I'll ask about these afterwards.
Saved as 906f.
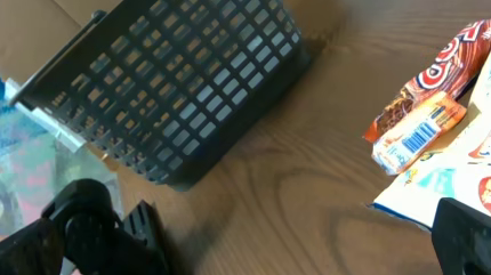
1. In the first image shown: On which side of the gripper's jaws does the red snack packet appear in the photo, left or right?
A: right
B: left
A
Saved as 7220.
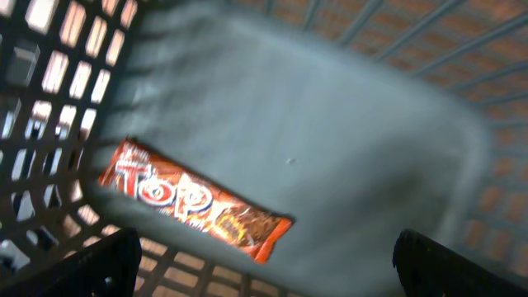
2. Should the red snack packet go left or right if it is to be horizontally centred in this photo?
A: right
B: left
A
